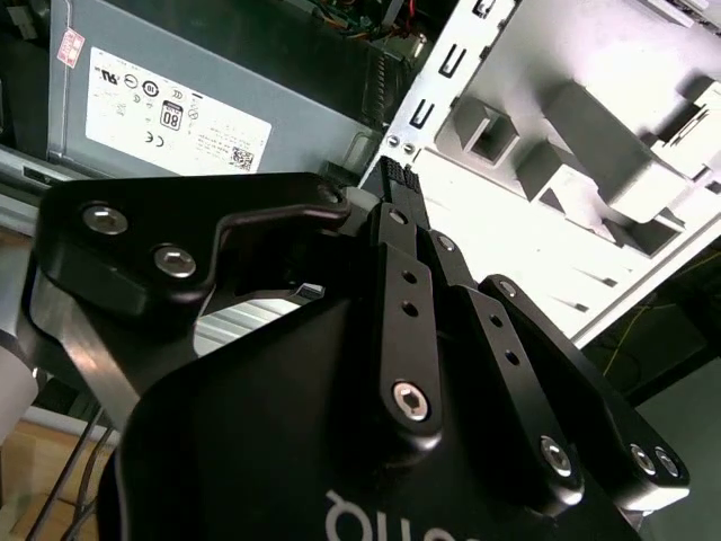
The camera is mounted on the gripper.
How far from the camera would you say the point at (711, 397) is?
Around 159.5 cm
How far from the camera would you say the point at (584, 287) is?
Around 45.1 cm
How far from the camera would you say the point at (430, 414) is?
Around 6.9 cm
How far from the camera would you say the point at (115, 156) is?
Around 20.9 cm
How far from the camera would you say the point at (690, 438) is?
Around 163.2 cm
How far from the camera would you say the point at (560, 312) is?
Around 47.2 cm
